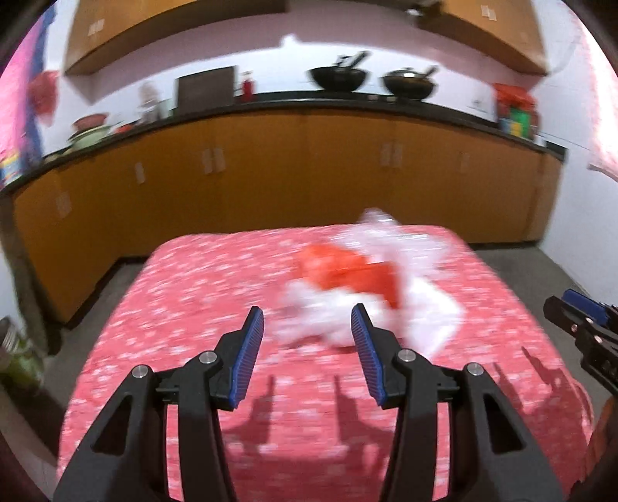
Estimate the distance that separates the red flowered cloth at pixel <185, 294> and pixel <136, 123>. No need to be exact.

168 cm.

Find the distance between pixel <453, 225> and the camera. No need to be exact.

113 cm.

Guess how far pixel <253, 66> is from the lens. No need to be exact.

112 cm.

